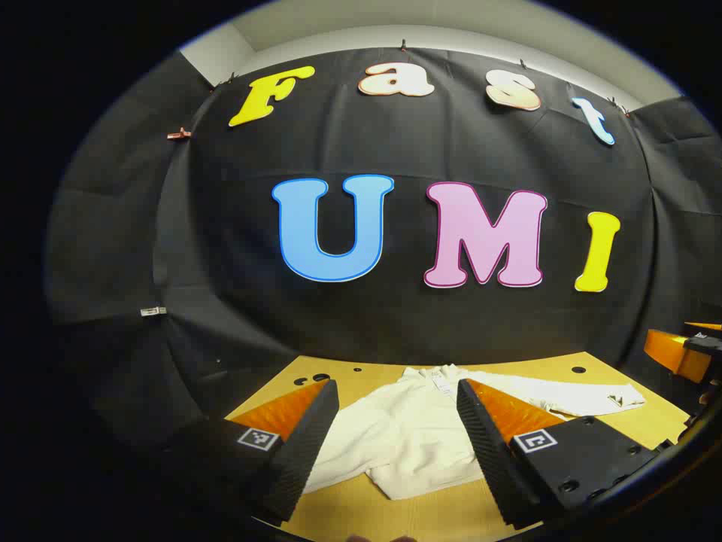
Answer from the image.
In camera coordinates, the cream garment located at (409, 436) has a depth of 34.9 cm.
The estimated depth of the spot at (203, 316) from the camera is 69.7 cm.
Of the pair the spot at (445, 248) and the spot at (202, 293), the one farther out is the spot at (202, 293).
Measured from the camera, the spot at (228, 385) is 69.8 cm away.
